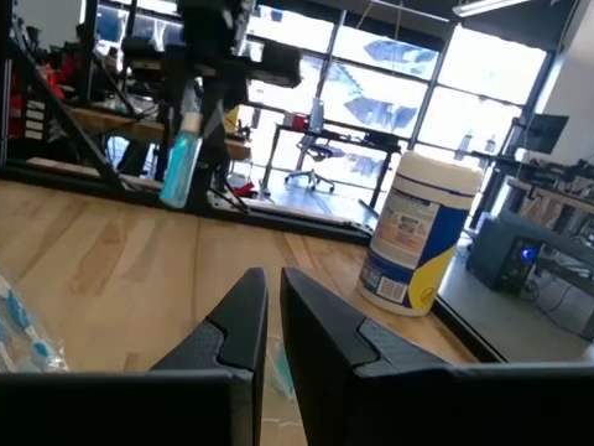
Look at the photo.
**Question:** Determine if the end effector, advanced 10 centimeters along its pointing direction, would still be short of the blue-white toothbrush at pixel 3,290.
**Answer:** Yes.

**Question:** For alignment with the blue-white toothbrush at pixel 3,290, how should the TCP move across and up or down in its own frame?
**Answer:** Left by 24.6 centimeters; down by 14.8 centimeters.

